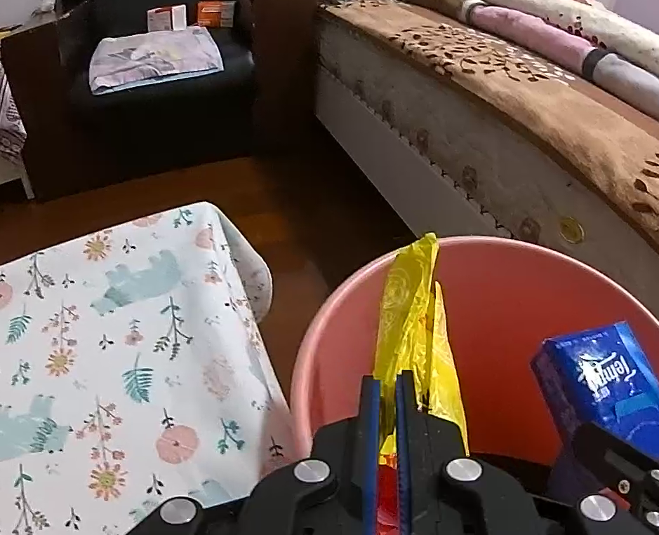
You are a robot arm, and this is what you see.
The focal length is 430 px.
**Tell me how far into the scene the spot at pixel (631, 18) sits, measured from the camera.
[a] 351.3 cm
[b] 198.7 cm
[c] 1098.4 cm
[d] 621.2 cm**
b

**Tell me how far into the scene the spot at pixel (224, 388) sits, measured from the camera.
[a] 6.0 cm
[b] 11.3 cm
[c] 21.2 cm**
c

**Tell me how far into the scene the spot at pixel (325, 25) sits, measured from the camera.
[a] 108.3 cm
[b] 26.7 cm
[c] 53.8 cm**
a

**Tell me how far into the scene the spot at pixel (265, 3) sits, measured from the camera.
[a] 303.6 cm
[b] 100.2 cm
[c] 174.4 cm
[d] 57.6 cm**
b

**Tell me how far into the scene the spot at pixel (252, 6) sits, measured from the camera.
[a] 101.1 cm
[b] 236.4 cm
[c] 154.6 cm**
a

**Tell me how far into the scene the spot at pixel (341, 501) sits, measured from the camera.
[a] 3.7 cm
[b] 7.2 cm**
b

